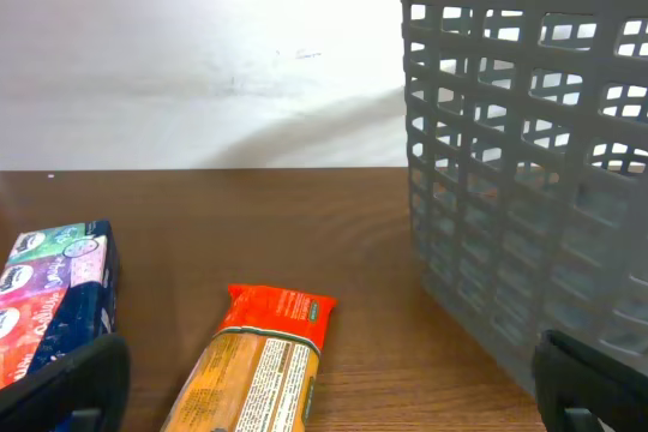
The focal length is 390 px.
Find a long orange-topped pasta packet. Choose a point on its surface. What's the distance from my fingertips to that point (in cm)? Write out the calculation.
Where the fingertips would meet: pixel (340, 354), depth ≈ 9.5 cm
Long orange-topped pasta packet: pixel (249, 389), depth ≈ 24.4 cm
Forward = object depth − fingertip depth = 24.4 − 9.5 = 14.9 cm
Right of the fingertips ≈ -5.9 cm
Down from the fingertips ≈ 7.5 cm
Straight-line distance = √(forward² + right² + down²) = √(14.9² + (-5.9)² + 7.5²) = 17.7 cm
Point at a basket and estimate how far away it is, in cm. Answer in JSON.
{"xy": [507, 167], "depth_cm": 21.4}
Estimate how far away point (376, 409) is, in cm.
26.6
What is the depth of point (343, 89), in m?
0.57
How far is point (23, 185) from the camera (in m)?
0.58
